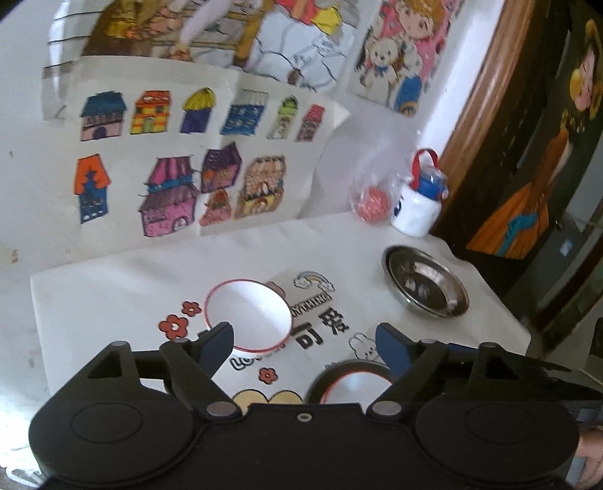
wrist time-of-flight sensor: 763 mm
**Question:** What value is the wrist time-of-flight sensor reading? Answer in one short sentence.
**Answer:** The wrist time-of-flight sensor reads 763 mm.

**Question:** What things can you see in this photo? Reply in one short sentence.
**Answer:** I can see a table with a printed white cover, a white plate or bowl with a red rim, metal bowls, a small white container, colourful pictures on the wall and a black gripper.

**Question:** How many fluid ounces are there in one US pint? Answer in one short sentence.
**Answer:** There are 16 US fluid ounces in one US pint.

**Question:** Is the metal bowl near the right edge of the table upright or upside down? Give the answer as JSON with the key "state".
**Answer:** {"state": "upright"}

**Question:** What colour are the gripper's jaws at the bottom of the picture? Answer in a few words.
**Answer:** Mostly black

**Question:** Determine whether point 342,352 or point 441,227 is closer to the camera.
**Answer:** point 342,352

